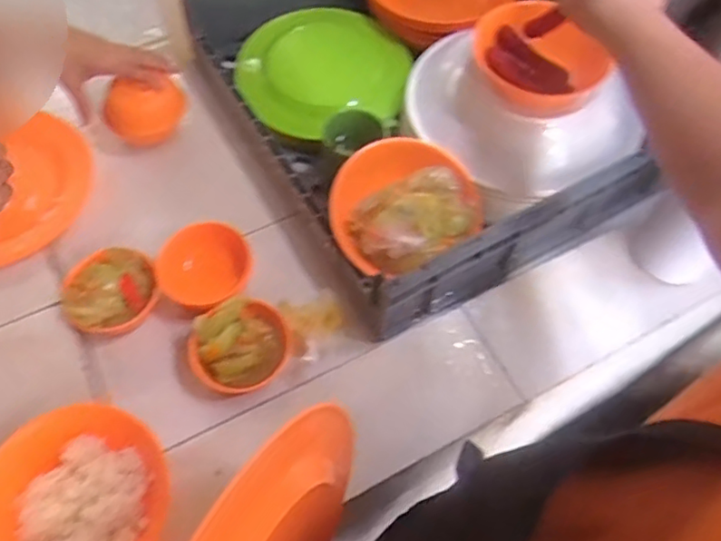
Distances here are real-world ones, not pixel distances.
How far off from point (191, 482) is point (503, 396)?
34.0cm

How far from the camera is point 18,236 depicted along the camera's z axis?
72.2 centimetres

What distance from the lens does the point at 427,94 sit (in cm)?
74.7

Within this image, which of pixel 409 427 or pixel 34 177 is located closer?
pixel 409 427

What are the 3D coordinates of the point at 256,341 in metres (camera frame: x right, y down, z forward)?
(-0.114, 0.078, 0.661)

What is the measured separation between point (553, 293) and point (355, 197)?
0.861 ft

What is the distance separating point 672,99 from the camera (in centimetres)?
54.0

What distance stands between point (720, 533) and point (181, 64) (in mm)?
956

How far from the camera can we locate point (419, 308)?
694 millimetres

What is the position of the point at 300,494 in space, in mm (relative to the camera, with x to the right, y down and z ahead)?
(-38, 143, 388)

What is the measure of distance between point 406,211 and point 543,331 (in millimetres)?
213

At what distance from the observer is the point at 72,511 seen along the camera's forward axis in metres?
0.561

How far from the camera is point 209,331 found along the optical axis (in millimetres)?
650

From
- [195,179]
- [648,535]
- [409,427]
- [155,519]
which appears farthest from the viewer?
[195,179]

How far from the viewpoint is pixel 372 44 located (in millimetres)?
918

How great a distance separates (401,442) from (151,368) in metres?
0.301

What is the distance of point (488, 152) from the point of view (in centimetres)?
74.8

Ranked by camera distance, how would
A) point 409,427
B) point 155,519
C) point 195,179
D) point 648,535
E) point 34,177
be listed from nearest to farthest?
point 648,535
point 155,519
point 409,427
point 34,177
point 195,179

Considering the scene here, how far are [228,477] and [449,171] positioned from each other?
16.59 inches

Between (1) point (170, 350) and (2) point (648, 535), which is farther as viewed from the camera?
(1) point (170, 350)

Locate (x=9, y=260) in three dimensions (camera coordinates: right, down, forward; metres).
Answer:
(-0.419, -0.011, 0.724)

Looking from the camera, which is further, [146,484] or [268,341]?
[268,341]

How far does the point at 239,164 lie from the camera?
86.5 centimetres
